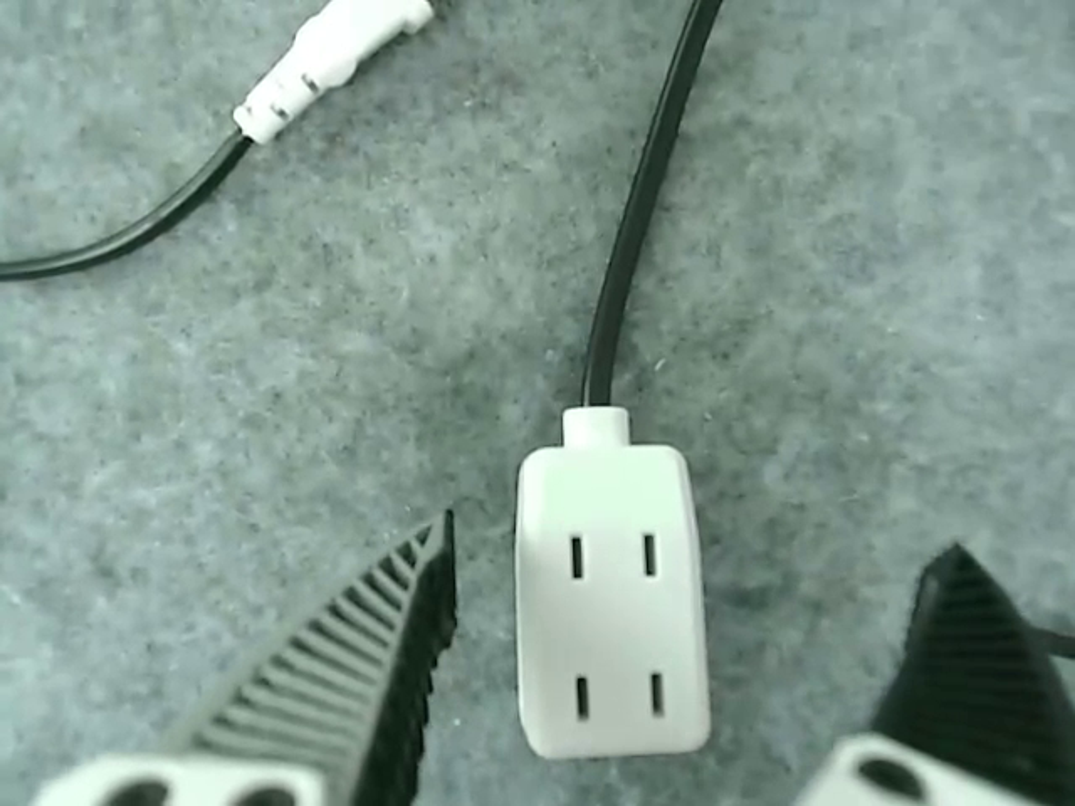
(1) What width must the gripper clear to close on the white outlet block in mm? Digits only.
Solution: 27
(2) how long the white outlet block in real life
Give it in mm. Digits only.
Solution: 50
